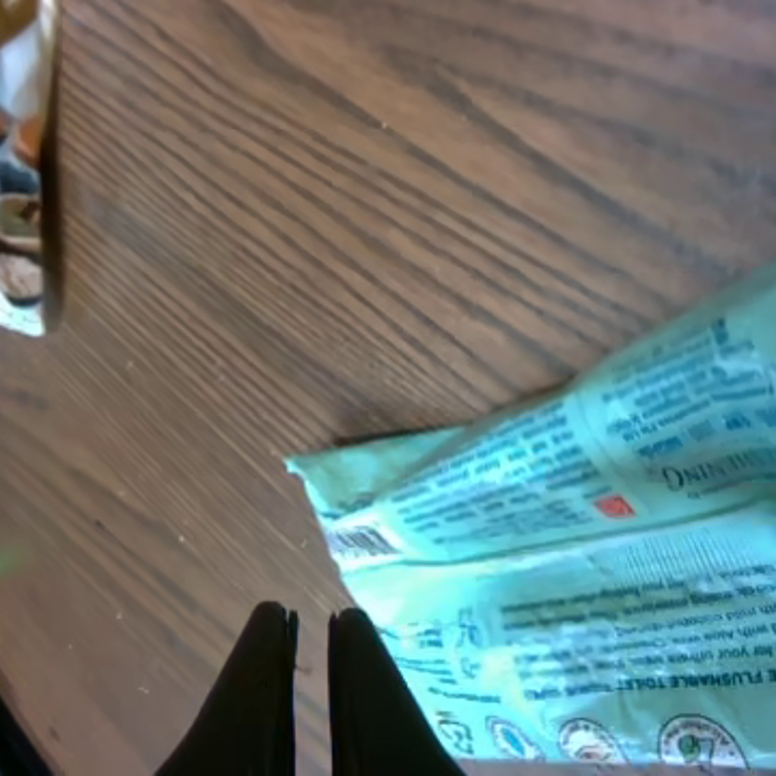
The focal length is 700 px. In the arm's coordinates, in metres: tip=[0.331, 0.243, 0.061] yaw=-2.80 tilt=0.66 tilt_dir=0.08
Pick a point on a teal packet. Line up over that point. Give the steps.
Teal packet: pixel (686, 570)
Spot straight below the gripper: (464, 531)
Offset right in the image: about 0.036 m
Offset up in the image: about 0.006 m (as if seen from straight overhead; perspective puts the point's pixel below the landing spot)
Image right, in the arm's axes = (cos(yaw), sin(yaw)) = (cos(-2.80), sin(-2.80)) = (-0.942, -0.335)
Image up, in the arm's axes = (-sin(yaw), cos(yaw)) = (0.335, -0.942)
Move = offset right * image right + offset up * image up = 0.036 * (-0.942, -0.335) + 0.006 * (0.335, -0.942) = (-0.032, -0.018) m
Target = tip + move = (0.331, 0.243) + (-0.032, -0.018) = (0.299, 0.225) m
Length of the move = sqrt((-0.032)^2 + (-0.018)^2) = 0.037 m
Lined up to begin with (within 0.02 m)? 0.037 >= 0.02, so no
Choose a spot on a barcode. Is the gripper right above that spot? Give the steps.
Barcode: pixel (361, 542)
Spot straight below the gripper: (464, 531)
Offset right in the image: about -0.025 m
Offset up in the image: about -0.011 m
Image right, in the arm's axes = (cos(yaw), sin(yaw)) = (cos(-2.80), sin(-2.80)) = (-0.942, -0.335)
Image up, in the arm's axes = (-sin(yaw), cos(yaw)) = (0.335, -0.942)
Move = offset right * image right + offset up * image up = -0.025 * (-0.942, -0.335) + (-0.011) * (0.335, -0.942) = (0.020, 0.019) m
Target = tip + move = (0.331, 0.243) + (0.020, 0.019) = (0.351, 0.262) m
Length of the move = sqrt(0.020^2 + 0.019^2) = 0.028 m
Lined up (within 0.02 m)? 0.028 >= 0.02, so no
